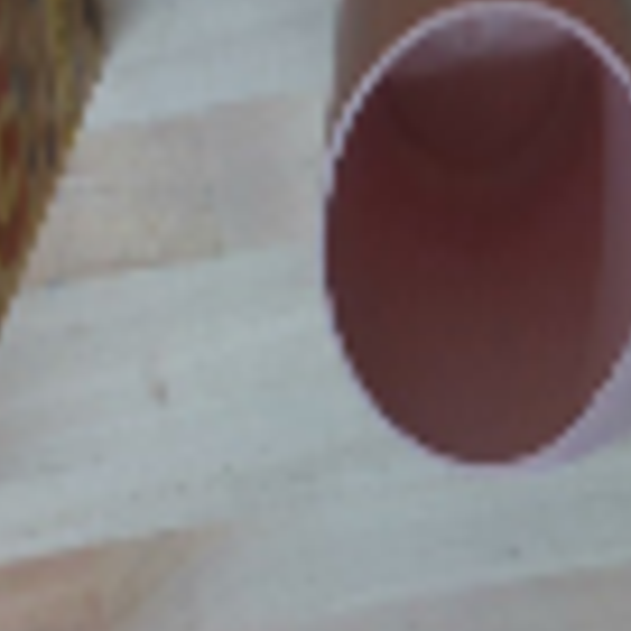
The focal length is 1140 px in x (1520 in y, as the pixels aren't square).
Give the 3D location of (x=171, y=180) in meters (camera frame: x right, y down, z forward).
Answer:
(-0.045, -0.032, 0.367)

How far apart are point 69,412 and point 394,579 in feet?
0.395

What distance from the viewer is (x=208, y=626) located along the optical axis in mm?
420

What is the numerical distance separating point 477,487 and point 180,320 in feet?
0.360

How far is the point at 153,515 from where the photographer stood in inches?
16.00

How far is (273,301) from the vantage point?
377 mm

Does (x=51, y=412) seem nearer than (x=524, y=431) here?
No

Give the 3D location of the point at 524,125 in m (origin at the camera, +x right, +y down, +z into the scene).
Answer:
(0.065, -0.045, 0.353)

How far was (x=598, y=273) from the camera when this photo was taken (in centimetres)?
29.2

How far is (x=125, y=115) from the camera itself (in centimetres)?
36.1

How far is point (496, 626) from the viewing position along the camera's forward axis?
41.1cm

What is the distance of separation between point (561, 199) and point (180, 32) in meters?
0.120

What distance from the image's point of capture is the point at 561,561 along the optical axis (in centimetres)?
40.1

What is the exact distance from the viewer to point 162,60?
0.354 metres

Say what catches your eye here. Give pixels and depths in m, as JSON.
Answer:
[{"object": "mug", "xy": [515, 227], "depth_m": 0.335}]

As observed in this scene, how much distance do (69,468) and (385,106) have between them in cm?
14.6
